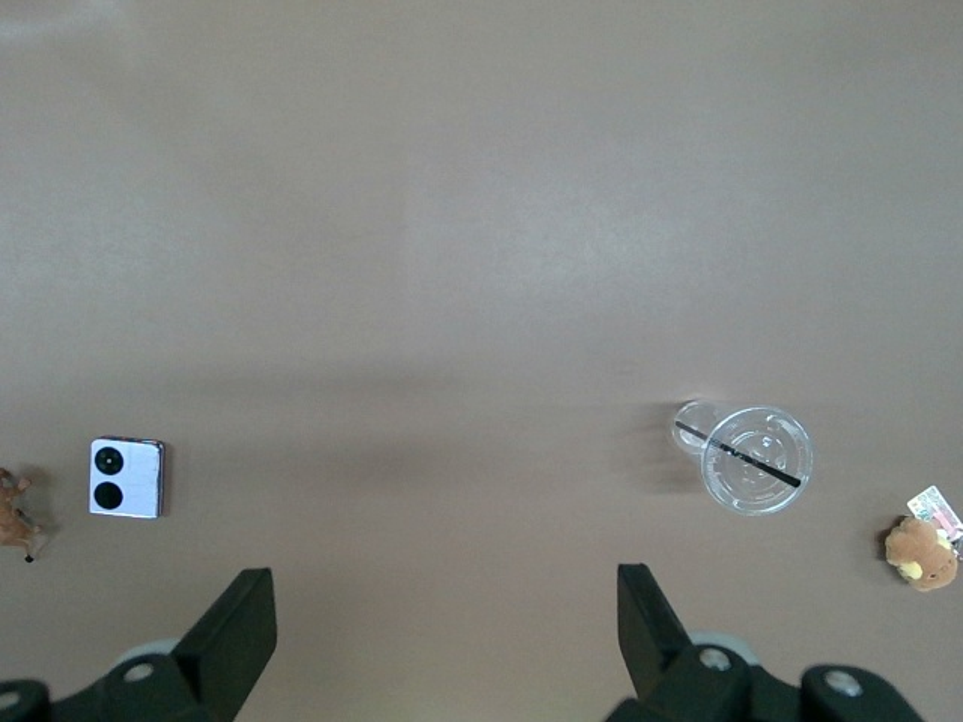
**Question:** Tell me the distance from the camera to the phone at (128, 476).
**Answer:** 643 mm

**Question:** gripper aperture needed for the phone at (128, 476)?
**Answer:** 82 mm

